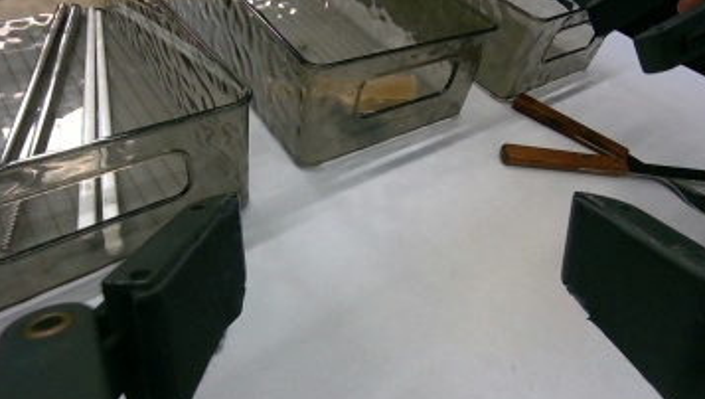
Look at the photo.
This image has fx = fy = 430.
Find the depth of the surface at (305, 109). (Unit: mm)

242

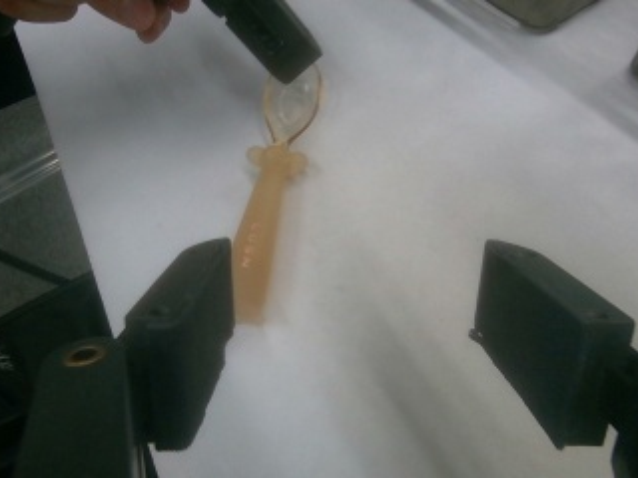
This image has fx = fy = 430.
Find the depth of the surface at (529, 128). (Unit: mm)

190

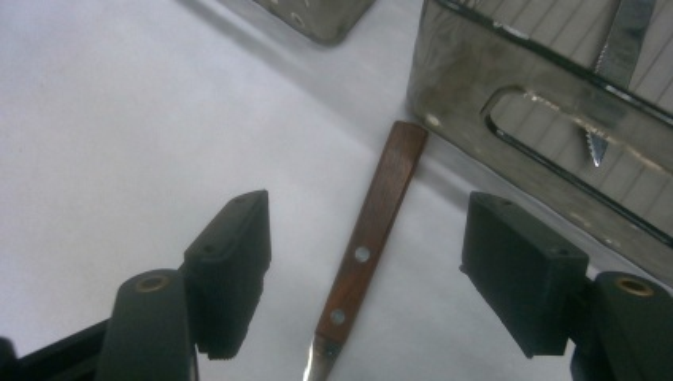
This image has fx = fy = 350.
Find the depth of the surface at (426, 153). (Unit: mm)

159

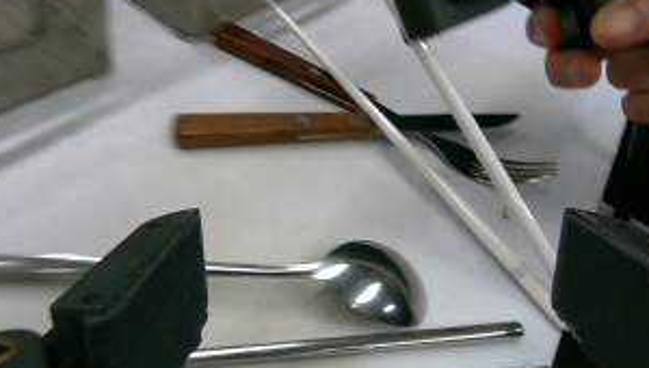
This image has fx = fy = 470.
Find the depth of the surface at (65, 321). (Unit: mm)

64

